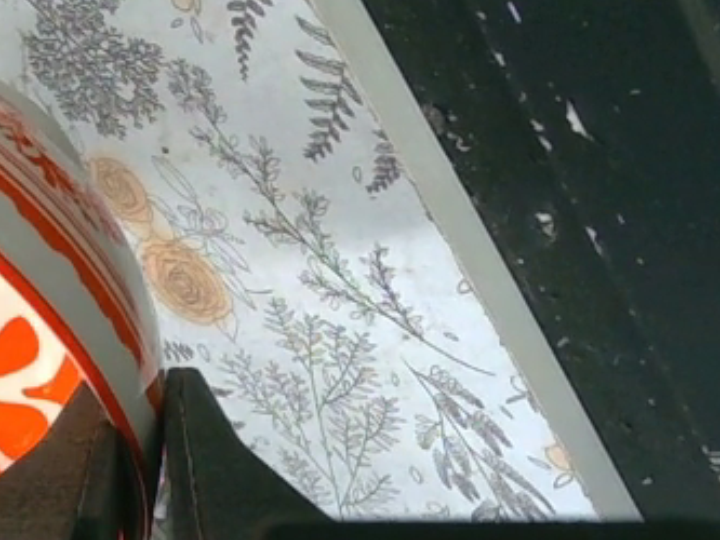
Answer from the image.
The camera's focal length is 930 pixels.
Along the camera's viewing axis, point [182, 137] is 28 centimetres out.
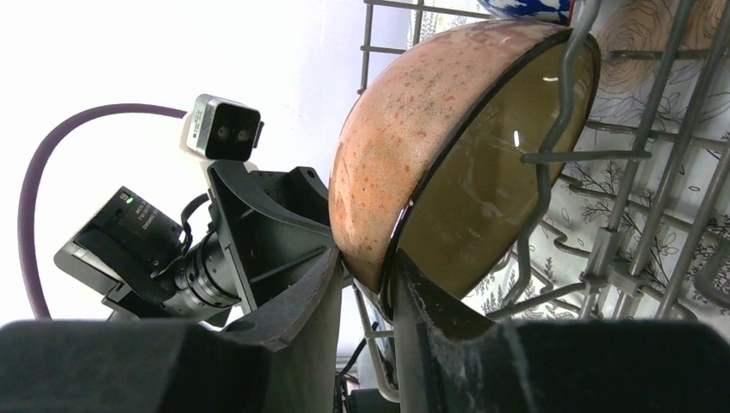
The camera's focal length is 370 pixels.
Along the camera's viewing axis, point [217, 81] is 53 centimetres out.
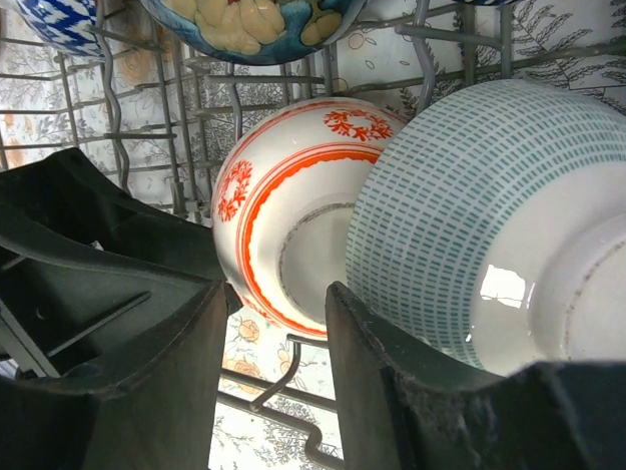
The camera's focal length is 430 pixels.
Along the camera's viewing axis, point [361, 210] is 14 centimetres out.
